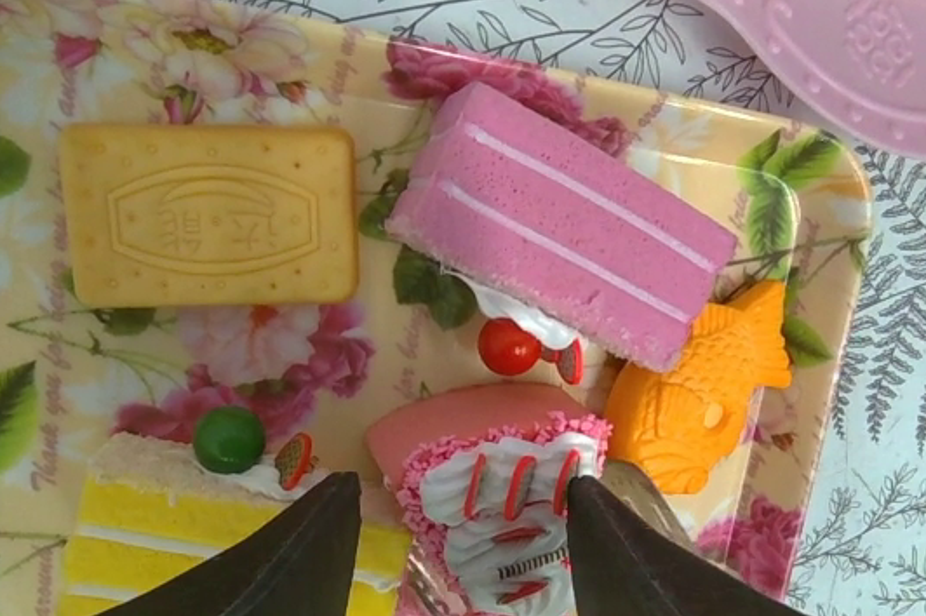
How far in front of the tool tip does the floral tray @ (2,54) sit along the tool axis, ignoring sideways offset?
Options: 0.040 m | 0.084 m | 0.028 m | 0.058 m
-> 0.058 m
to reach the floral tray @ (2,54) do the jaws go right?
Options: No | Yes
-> No
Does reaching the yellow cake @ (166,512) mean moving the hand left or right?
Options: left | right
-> left
